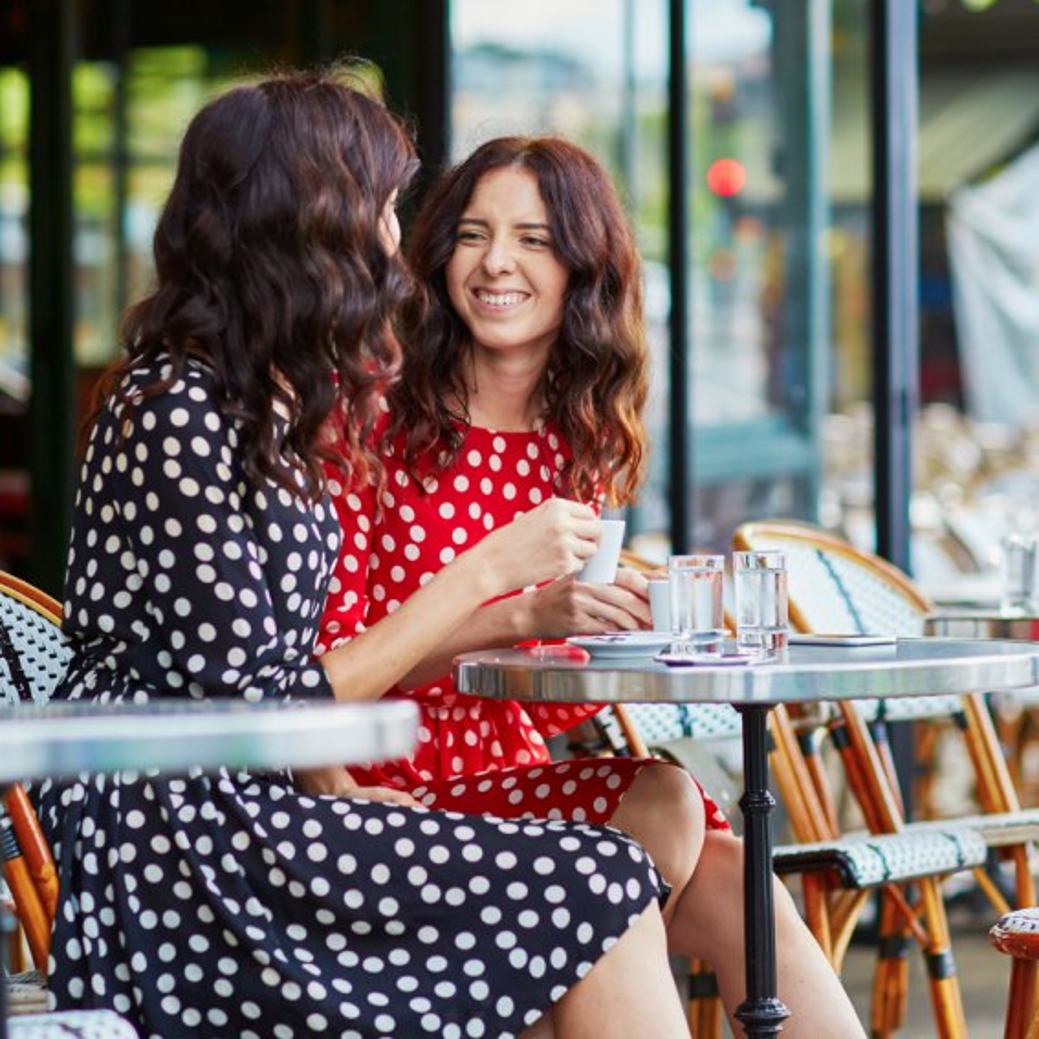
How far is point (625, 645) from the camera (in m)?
4.75
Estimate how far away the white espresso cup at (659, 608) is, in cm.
493.5
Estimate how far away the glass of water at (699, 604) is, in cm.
471.9
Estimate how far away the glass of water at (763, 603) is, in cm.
472.6
